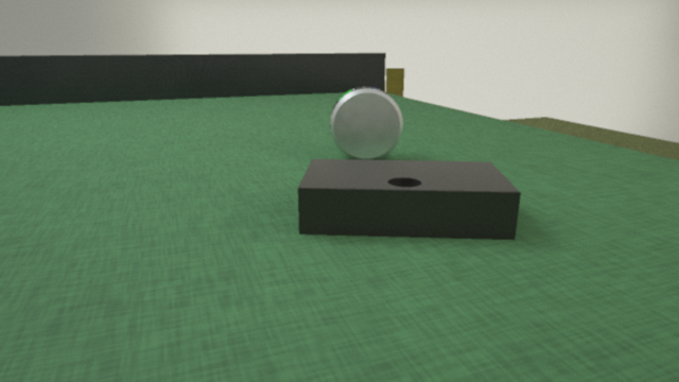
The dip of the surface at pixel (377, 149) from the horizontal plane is 89°.
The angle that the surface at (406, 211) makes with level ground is 90°.
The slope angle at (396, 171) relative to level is 0°.
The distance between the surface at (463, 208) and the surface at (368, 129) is 23.1 centimeters.
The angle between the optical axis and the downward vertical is 72°.
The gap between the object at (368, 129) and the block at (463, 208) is 13.2 centimeters.
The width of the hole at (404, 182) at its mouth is 2.5 centimeters.
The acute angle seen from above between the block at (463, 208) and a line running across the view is 4°.
